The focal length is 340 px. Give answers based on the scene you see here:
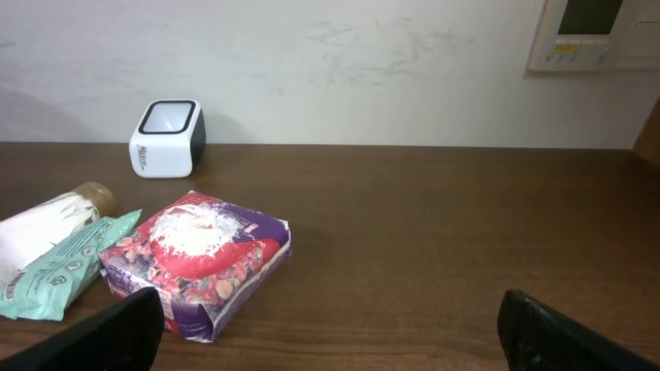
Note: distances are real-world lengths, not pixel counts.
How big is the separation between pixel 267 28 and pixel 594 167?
1.939ft

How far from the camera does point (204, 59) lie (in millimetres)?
566

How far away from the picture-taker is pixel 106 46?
0.56 metres

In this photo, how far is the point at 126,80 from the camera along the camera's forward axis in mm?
584

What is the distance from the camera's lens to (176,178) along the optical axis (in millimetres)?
511

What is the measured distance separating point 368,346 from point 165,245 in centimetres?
18.8

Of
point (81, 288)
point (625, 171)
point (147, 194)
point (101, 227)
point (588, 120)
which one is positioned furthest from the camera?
point (588, 120)

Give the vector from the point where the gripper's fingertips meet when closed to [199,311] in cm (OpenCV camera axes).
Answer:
(-9.4, 6.0, 15.1)

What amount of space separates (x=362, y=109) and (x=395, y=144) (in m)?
0.09

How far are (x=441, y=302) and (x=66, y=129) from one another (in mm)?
716

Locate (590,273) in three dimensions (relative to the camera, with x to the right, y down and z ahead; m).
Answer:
(0.269, 0.092, 0.339)

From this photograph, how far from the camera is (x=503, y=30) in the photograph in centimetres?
53.2

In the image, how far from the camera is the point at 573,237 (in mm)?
390

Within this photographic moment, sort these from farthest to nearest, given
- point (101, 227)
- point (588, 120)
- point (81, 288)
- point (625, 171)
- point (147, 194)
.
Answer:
point (588, 120) > point (625, 171) > point (147, 194) > point (101, 227) > point (81, 288)

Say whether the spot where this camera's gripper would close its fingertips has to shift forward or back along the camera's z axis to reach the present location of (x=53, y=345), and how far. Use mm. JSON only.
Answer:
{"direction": "back", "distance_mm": 32}

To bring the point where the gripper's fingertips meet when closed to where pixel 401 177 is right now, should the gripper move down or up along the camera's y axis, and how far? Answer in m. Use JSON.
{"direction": "up", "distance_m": 0.045}

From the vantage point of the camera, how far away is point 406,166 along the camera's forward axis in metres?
0.55

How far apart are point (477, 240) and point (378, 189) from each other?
0.15 m

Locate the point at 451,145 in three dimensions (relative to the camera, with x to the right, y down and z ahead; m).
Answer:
(0.235, -0.073, 0.632)

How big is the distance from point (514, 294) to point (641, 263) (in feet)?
1.29

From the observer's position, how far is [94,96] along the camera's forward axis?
1.964ft

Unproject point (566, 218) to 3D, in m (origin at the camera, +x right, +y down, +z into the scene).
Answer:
(0.306, 0.044, 0.424)

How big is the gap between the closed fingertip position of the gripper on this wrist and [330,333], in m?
0.20

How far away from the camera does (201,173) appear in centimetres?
52.5

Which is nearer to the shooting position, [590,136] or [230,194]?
[230,194]

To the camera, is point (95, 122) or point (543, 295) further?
point (95, 122)

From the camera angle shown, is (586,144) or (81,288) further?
(586,144)
